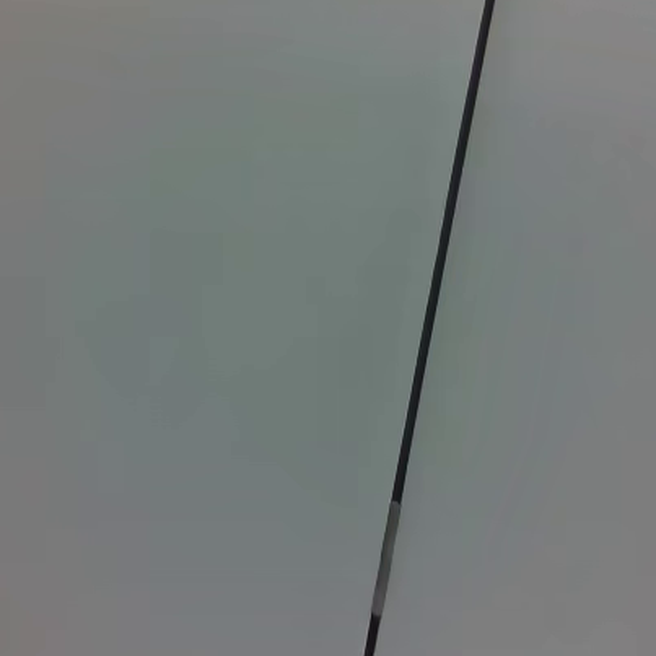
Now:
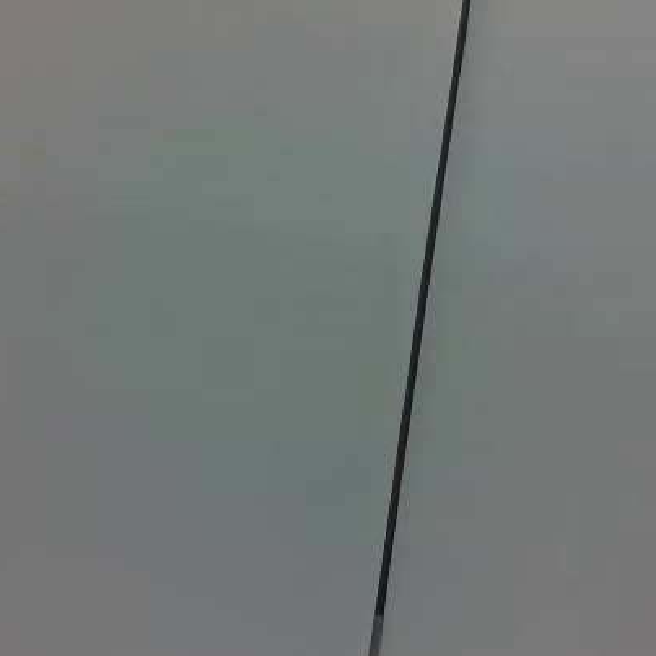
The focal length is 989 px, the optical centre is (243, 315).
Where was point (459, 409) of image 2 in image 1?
[500, 269]
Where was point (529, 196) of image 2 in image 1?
[597, 18]
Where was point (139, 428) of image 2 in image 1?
[125, 282]
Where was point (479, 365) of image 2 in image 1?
[526, 219]
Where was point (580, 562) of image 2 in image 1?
[631, 447]
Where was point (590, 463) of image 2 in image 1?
[650, 334]
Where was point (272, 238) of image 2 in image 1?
[287, 63]
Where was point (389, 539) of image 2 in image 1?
[411, 416]
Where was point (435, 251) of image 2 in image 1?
[480, 83]
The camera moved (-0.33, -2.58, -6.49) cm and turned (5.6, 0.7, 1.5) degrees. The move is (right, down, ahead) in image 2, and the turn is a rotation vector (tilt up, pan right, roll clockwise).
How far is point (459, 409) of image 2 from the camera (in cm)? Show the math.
Match in image 1: (500, 269)
Lens distortion: small
With the camera's turn undone = (500, 269) rotated by (-5.6, -0.7, -1.5) degrees = (487, 359)
Parallax in y = 359 - 409 = -50 px
Pixels from centre = 359 - 315 = 44 px
Depth = (focal length * move down - pixels from centre * move ahead) / parallax = (989 * (-2.58) - 44 * (-6.49)) / (-50) = (-2551.62 - (-285.56)) / (-50) = -2266.06 / (-50) = 45.3 cm
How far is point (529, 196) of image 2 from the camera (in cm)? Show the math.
Match in image 1: (597, 18)
Lens distortion: small
With the camera's turn undone = (597, 18) rotated by (-5.6, -0.7, -1.5) degrees = (569, 113)
Parallax in y = 113 - 196 = -83 px
Pixels from centre = 113 - 315 = -202 px
Depth = (focal length * move down - pixels from centre * move ahead) / parallax = (989 * (-2.58) - (-202) * (-6.49)) / (-83) = (-2551.62 - 1310.98) / (-83) = -3862.6 / (-83) = 46.5 cm
